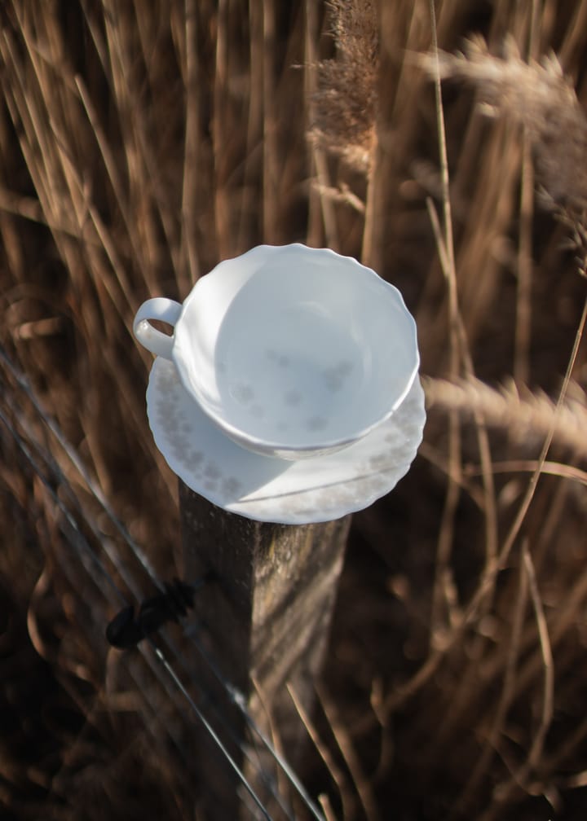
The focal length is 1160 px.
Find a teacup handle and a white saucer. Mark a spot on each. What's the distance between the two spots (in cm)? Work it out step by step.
Teacup handle: pixel (152, 332), depth ≈ 51.6 cm
White saucer: pixel (275, 475), depth ≈ 50.5 cm
Offset in the image plane ≈ 8.3 cm
Depth offset = 51.6 - 50.5 = 1.1 cm
Total distance = √(offset in the image plane² + depth offset²) = √(8.3² + 1.1²) = 8.4 cm
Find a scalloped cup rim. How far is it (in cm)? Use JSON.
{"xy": [272, 442], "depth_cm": 47.5}
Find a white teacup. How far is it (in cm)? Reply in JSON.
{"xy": [289, 347], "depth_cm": 54.3}
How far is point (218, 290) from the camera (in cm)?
53.0
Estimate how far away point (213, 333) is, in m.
0.532
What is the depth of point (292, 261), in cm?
53.3
